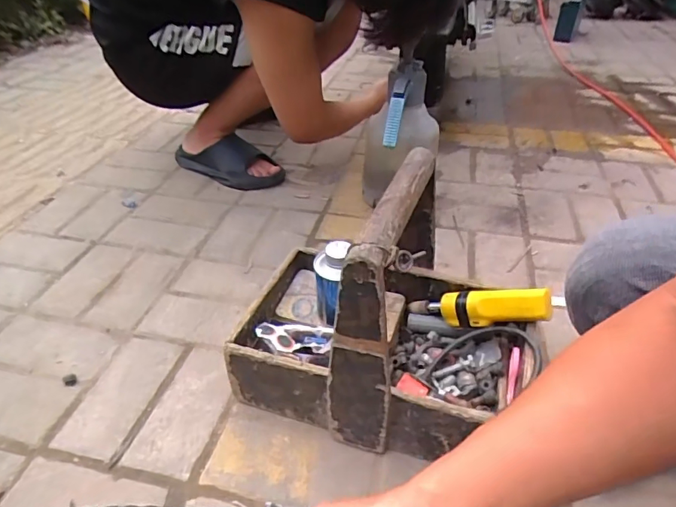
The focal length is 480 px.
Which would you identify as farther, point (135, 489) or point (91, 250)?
point (91, 250)

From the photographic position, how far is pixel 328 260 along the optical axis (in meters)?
0.607

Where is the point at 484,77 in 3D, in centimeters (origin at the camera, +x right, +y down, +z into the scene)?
(50.5, -60.8, 165.2)

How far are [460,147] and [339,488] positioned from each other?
91.6cm

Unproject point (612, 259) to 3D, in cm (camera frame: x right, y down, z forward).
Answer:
(23.4, 0.5, 40.7)

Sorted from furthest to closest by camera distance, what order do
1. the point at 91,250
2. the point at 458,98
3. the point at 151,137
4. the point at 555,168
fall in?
the point at 458,98
the point at 151,137
the point at 555,168
the point at 91,250

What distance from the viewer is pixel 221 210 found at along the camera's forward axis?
99.9 centimetres

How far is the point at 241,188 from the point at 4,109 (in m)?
0.940

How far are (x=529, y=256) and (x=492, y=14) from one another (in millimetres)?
1821

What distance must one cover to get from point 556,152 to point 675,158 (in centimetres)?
29.0

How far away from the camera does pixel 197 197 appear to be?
103.5cm

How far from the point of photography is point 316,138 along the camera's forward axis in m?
0.998

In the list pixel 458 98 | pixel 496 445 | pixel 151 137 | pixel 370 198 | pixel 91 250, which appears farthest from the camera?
pixel 458 98

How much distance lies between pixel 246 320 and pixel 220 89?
0.587 meters

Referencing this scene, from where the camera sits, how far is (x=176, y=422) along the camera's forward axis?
59.7 centimetres

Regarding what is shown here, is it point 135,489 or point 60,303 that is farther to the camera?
point 60,303

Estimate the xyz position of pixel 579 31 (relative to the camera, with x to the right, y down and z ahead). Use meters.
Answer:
(1.048, -0.965, 2.080)

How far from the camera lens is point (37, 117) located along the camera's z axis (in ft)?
4.646

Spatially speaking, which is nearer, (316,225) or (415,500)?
(415,500)

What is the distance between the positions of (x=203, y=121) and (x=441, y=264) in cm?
62.7

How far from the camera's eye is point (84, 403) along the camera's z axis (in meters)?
0.621

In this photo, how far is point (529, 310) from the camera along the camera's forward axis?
1.905 ft

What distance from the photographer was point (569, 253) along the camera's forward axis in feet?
2.888
